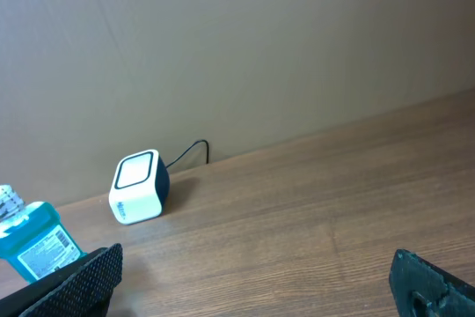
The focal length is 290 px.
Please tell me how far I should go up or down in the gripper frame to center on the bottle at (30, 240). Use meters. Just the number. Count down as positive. 0.164
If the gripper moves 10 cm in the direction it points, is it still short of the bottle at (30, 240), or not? yes
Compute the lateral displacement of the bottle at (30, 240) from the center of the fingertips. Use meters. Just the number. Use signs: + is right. -0.274
